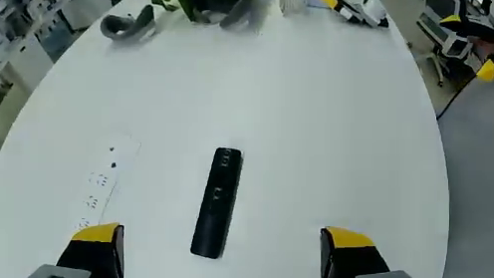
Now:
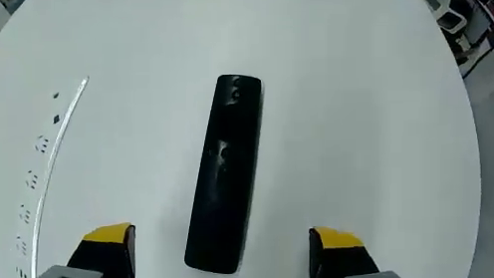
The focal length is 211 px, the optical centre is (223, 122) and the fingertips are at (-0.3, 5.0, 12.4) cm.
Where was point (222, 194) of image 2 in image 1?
[213, 217]
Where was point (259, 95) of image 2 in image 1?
[239, 161]
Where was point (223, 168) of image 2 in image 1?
[215, 202]
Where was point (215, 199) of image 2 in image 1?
[209, 218]
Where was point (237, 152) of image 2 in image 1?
[224, 194]
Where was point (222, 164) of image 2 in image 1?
[215, 200]
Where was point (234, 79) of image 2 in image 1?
[225, 151]
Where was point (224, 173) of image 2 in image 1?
[215, 205]
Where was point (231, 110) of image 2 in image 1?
[222, 169]
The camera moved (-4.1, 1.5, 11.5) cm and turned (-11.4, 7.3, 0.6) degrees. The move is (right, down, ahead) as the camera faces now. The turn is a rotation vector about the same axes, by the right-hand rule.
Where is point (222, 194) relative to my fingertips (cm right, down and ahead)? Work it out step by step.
Match in image 1: (213, 217)
Lens distortion: small
With the camera's turn undone = (213, 217) rotated by (11.4, -7.3, -0.6) degrees = (188, 171)
Shift in x = 188 − 222 = -34 px
Pixels from centre = 188 − 223 = -35 px
Depth = (focal length × move right − pixels from centre × move ahead) ÷ shift = (211 × (-4.1) − (-35) × 11.5) ÷ (-34) = (-865.1 − (-402.5)) ÷ (-34) = -462.6 ÷ (-34) = 13.6 cm
Right of the camera ≈ -0.1 cm
Down from the camera ≈ 4.9 cm
From the fingertips = (right, down, depth) − fingertips = (-0.1, 4.9, 13.6) − (-0.3, 5.0, 12.4) = (0.2, -0.1, 1.2) cm
Between the fingers? maybe
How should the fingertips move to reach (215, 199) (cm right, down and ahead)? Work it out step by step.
Match in image 1: (209, 218)
Lens distortion: small
With the camera's turn undone = (209, 218) rotated by (11.4, -7.3, -0.6) degrees = (184, 172)
Shift in x = 184 − 215 = -31 px
Pixels from centre = 184 − 223 = -39 px
Depth = (focal length × move right − pixels from centre × move ahead) ÷ shift = (211 × (-4.1) − (-39) × 11.5) ÷ (-31) = (-865.1 − (-448.5)) ÷ (-31) = -416.6 ÷ (-31) = 13.4 cm
Right of the camera ≈ -0.5 cm
Down from the camera ≈ 5.2 cm
From the fingertips = (right, down, depth) − fingertips = (-0.5, 5.2, 13.4) − (-0.3, 5.0, 12.4) = (-0.2, 0.2, 1.0) cm
Between the fingers? maybe
